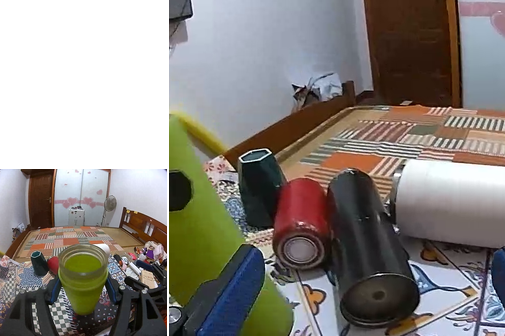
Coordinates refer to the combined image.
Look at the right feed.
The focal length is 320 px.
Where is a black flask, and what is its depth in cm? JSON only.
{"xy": [370, 253], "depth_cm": 23.7}
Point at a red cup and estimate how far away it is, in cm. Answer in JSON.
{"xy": [302, 222], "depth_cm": 29.7}
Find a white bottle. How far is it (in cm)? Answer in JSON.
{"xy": [462, 202], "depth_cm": 28.4}
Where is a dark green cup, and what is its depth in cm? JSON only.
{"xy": [259, 186], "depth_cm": 38.2}
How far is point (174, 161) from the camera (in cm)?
13.0
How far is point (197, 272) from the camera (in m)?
0.140
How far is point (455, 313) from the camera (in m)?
0.245
